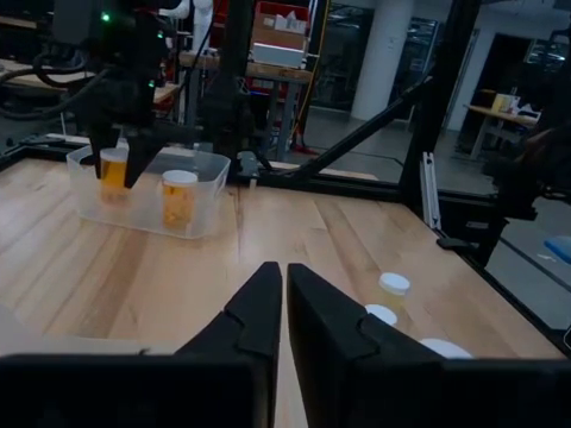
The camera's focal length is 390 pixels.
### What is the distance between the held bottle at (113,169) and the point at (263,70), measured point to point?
distance from the held bottle at (113,169) to the point at (263,70) is roughly 75.3 inches

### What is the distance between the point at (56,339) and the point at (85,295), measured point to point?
distance from the point at (56,339) to the point at (85,295) is roughly 2.6 inches

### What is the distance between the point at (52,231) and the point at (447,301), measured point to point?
distance from the point at (52,231) to the point at (447,301) is roughly 19.6 inches

